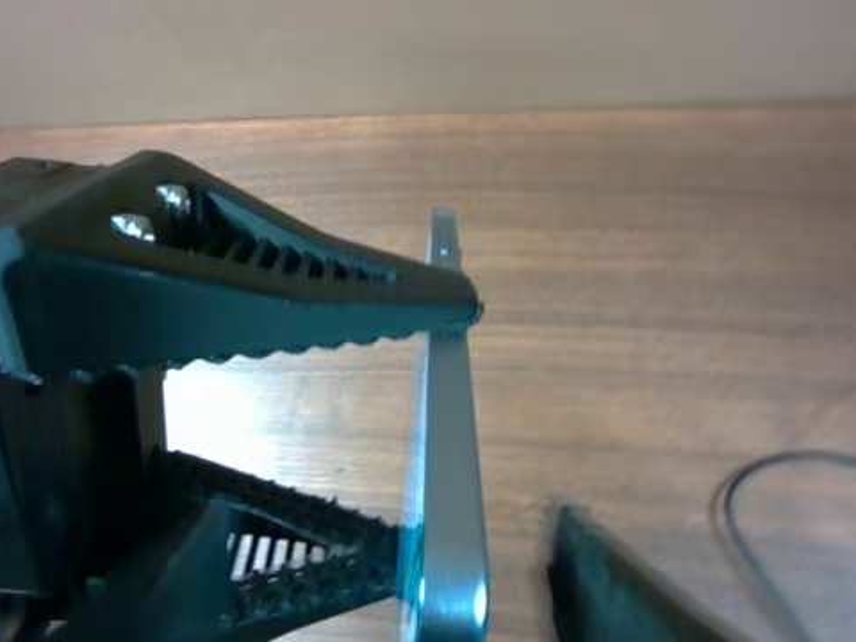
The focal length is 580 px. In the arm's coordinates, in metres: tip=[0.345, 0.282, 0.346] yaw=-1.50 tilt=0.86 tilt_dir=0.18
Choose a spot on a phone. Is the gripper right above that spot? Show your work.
Phone: pixel (448, 571)
Spot straight below the gripper: (453, 570)
Offset right in the image ≈ 0.011 m
Offset up in the image ≈ -0.007 m
Image right, in the arm's axes = (cos(yaw), sin(yaw)) = (cos(-1.50), sin(-1.50)) = (0.071, -0.997)
Image up, in the arm's axes = (-sin(yaw), cos(yaw)) = (0.997, 0.071)
Move = offset right * image right + offset up * image up = 0.011 * (0.071, -0.997) + (-0.007) * (0.997, 0.071) = (-0.006, -0.011) m
Target = tip + move = (0.345, 0.282) + (-0.006, -0.011) = (0.339, 0.271) m
Length of the move = sqrt((-0.006)^2 + (-0.011)^2) = 0.013 m
Lined up (within 0.02 m)? 0.013 < 0.02, so yes
